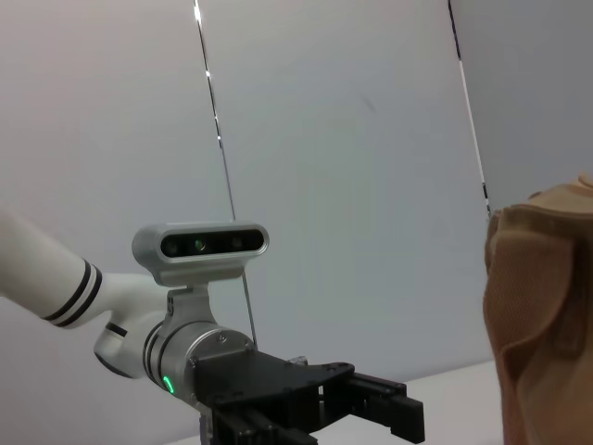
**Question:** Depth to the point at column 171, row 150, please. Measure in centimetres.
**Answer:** 80.8 centimeters.

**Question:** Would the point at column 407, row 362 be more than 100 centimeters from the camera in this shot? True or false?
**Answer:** False.

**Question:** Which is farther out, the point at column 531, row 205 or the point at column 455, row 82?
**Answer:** The point at column 455, row 82.

